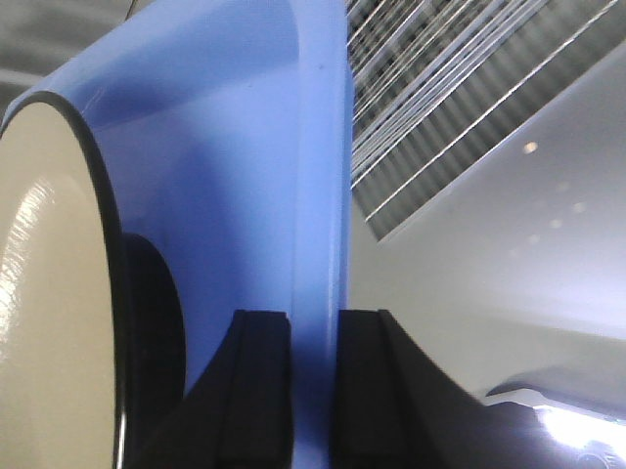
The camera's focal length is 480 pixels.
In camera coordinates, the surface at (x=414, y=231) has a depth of 133.0 cm.
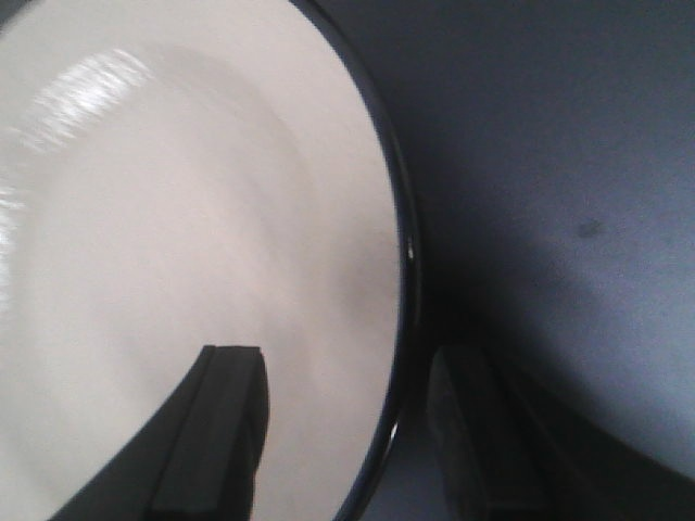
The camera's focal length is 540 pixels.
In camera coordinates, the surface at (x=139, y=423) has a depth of 19.9 cm.
